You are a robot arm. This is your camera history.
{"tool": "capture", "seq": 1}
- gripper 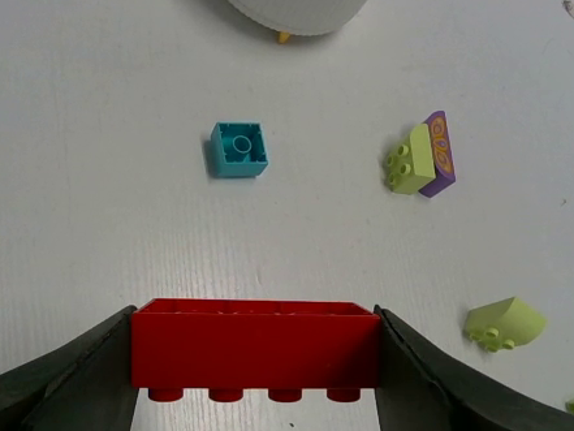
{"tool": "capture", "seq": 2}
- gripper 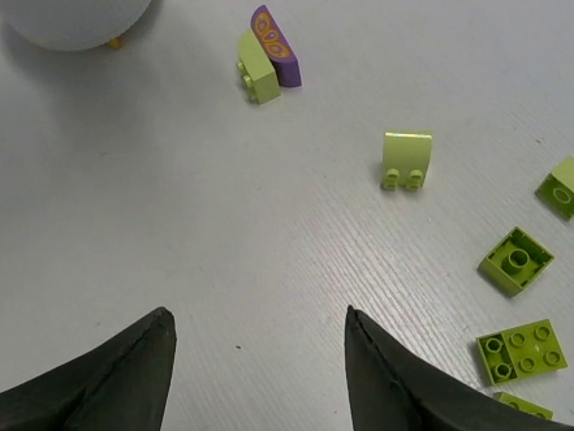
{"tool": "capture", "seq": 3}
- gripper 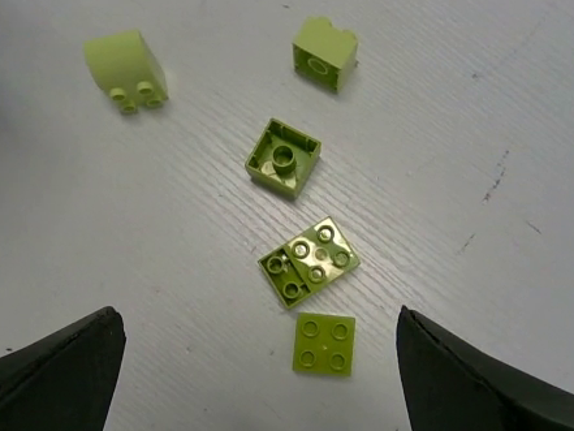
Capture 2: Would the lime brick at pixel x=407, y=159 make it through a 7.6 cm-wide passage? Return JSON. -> {"value": true}
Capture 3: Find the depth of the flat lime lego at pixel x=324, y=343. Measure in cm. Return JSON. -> {"value_cm": 27.5}
